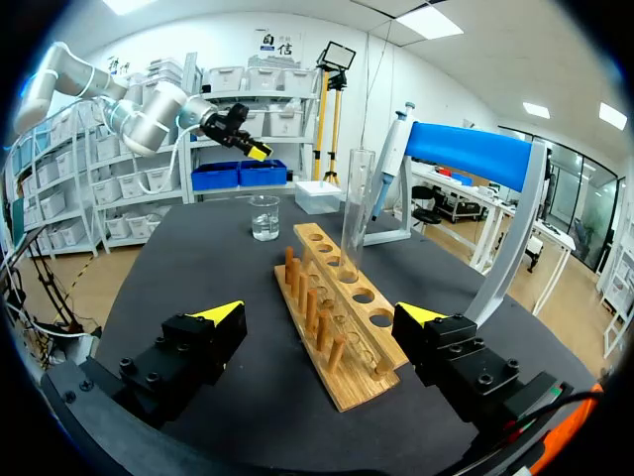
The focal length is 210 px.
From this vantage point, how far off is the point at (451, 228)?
104 in

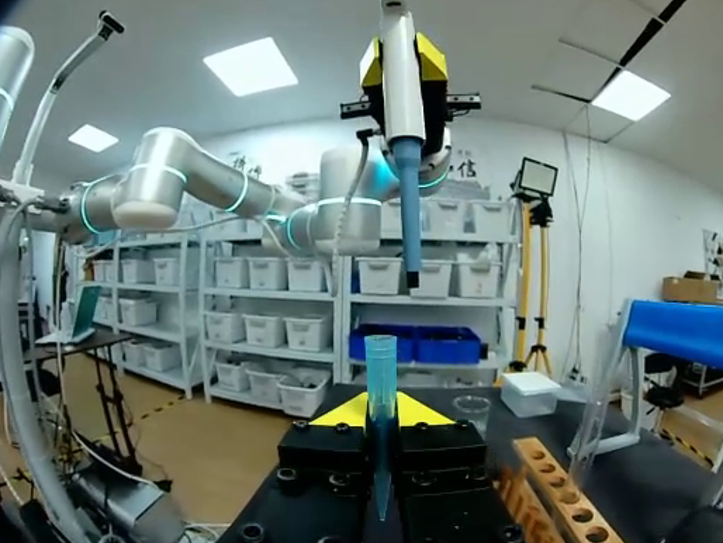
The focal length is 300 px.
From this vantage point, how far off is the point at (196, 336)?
97 in

